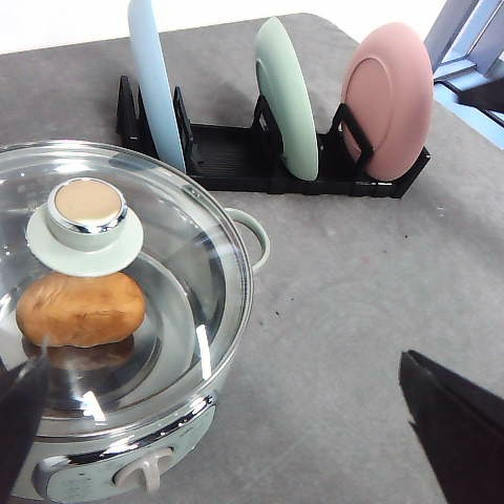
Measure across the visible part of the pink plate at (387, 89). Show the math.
Physical span ≈ 19.1 cm
Opposite edges: (387, 24), (387, 180)
Span in the image = 180 - 24 = 156 px
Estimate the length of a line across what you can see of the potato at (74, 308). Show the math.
Physical span ≈ 9.2 cm
Opposite edges: (17, 308), (144, 310)
Span in the image = √((144 - 17)² + (310 - 308)²) = 127 px
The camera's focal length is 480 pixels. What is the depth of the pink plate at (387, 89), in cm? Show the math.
Depth = focal length × physical span / span in the image = 480 × 19.1 / 156 = 58.8 cm
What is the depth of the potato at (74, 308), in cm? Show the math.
Depth = focal length × physical span / span in the image = 480 × 9.2 / 127 = 34.8 cm
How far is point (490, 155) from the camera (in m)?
0.86
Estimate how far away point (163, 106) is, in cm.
45.9
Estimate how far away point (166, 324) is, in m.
0.43
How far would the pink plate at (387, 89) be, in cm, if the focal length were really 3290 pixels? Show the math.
Depth = focal length × physical span / span in the image = 3290 × 19.1 / 156 = 402.8 cm
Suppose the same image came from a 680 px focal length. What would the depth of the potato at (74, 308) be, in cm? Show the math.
Depth = focal length × physical span / span in the image = 680 × 9.2 / 127 = 49.3 cm
